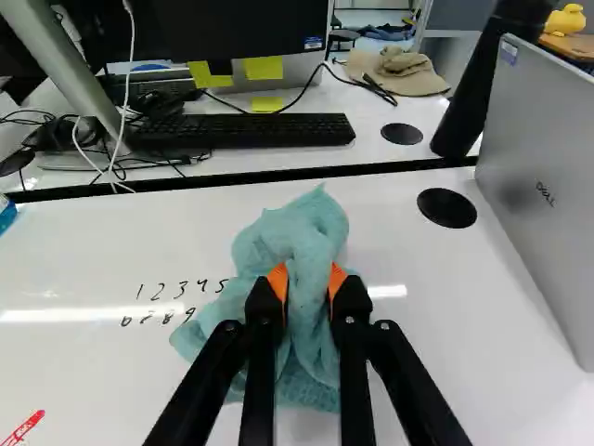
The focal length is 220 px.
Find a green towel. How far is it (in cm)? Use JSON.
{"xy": [302, 234], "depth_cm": 15.1}
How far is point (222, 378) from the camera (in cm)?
10.8
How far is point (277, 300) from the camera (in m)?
0.13
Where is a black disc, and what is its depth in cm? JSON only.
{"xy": [444, 206], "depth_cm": 35.4}
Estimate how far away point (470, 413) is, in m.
0.19
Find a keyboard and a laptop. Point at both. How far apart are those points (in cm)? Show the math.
Keyboard: at (283, 129), depth ≈ 44.0 cm
Laptop: at (535, 167), depth ≈ 23.3 cm
Offset across the image ≈ 32.1 cm
Depth offset = 44.0 - 23.3 = 20.7 cm
Total distance = √(offset across the image² + depth offset²) = √(32.1² + 20.7²) = 38.2 cm
